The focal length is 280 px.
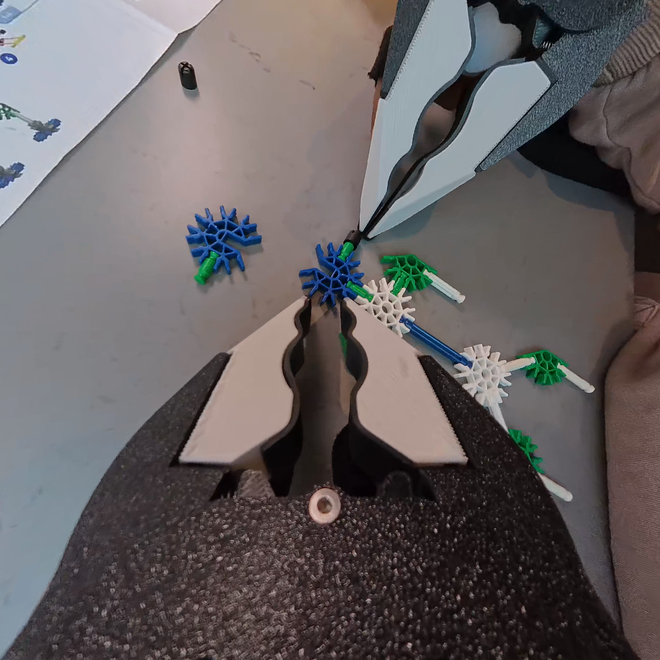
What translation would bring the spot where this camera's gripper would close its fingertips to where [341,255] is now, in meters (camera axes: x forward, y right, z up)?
(0.012, 0.007, 0.030)

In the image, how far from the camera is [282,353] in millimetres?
96

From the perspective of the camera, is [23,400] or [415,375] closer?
[415,375]

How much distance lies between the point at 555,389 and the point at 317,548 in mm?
215

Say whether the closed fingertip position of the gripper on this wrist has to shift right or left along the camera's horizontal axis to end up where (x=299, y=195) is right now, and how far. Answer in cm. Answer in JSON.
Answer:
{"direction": "left", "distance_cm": 1.9}

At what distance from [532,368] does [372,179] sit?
0.159 metres

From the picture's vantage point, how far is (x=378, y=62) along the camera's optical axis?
15.3 centimetres

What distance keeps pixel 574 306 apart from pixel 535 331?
5.0 centimetres

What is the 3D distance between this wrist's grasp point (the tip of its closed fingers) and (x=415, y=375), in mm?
76

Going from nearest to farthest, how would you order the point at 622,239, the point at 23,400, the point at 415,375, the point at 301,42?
1. the point at 415,375
2. the point at 23,400
3. the point at 301,42
4. the point at 622,239

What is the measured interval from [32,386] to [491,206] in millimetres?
297

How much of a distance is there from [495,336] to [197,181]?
211 mm

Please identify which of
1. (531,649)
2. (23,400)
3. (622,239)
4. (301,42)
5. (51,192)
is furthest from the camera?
(622,239)

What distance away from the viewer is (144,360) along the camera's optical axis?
0.131 metres

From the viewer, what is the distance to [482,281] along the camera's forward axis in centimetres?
19.7

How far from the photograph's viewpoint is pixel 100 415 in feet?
0.397

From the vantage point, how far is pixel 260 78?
0.608ft

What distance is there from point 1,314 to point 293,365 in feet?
0.435

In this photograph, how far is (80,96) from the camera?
0.150 meters

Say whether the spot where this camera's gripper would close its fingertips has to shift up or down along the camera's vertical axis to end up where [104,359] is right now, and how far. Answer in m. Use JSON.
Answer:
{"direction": "down", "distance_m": 0.028}

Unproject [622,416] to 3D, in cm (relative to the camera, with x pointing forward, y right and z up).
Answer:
(17.6, 18.6, -5.5)

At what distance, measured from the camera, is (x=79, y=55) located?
0.155 meters

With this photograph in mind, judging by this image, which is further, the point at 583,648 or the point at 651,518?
the point at 651,518

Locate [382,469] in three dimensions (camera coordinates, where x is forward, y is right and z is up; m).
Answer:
(0.071, 0.013, -0.036)

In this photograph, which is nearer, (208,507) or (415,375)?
(208,507)

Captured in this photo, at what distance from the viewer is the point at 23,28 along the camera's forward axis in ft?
0.491

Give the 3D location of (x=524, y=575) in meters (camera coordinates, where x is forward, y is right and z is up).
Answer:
(0.044, 0.031, -0.039)
